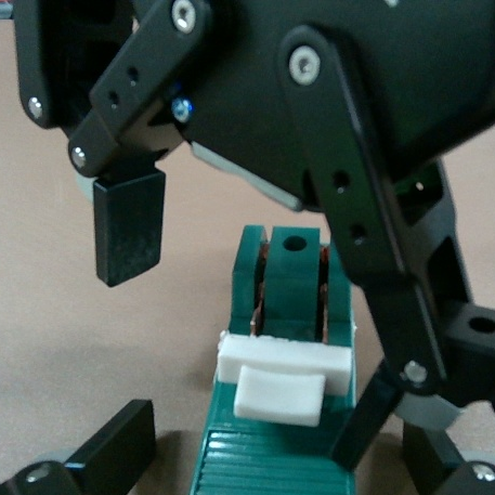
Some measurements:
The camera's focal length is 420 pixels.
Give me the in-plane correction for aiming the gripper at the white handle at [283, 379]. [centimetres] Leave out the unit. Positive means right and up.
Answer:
(0.4, 3.5)
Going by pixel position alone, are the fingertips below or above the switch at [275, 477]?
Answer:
above
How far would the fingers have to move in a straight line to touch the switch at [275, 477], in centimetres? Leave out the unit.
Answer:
5.7
